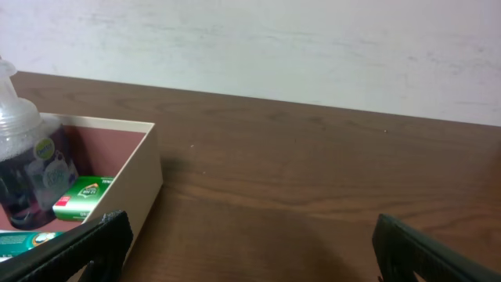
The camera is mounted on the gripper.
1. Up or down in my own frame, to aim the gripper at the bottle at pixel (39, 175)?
down
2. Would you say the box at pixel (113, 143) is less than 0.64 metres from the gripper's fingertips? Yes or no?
yes
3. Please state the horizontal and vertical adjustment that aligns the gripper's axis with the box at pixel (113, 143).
left by 16.2 centimetres, down by 5.9 centimetres
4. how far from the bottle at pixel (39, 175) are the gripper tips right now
25.6 centimetres
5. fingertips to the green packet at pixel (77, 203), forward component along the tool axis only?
13.8 centimetres
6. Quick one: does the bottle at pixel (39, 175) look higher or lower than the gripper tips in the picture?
higher
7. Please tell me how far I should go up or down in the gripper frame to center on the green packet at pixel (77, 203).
down by 9.8 centimetres
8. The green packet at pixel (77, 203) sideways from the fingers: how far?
left by 17.9 centimetres
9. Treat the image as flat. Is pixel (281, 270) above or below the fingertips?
below
